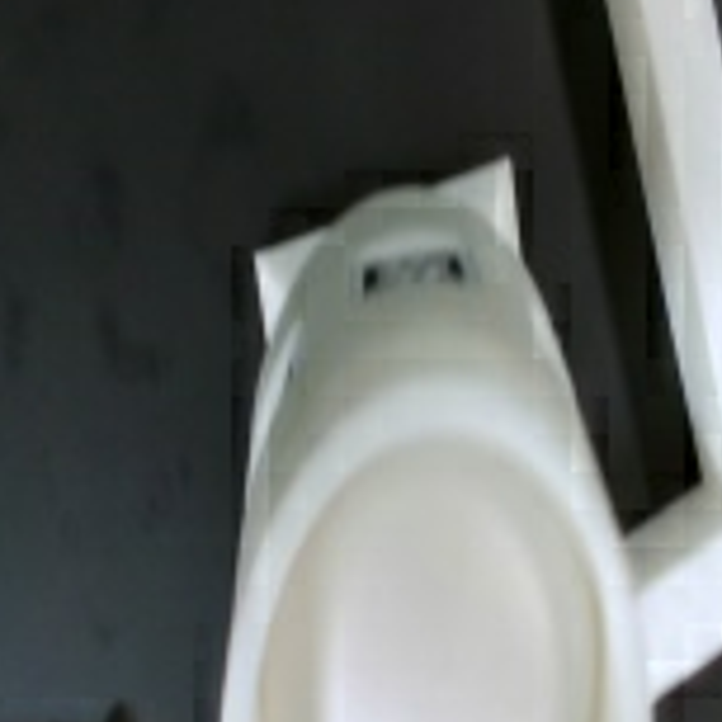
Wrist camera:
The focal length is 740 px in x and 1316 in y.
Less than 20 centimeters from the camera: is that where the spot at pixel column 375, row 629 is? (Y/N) Y
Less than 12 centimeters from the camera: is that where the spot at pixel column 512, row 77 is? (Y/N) N
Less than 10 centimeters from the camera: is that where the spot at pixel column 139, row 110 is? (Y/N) N
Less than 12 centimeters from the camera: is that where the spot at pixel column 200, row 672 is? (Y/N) N
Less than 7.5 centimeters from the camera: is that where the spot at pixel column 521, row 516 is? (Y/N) N
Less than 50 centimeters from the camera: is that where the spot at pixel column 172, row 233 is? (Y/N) Y
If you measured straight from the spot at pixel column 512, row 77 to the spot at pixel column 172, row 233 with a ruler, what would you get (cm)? 11.7
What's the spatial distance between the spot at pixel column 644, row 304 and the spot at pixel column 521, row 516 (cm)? 15.7
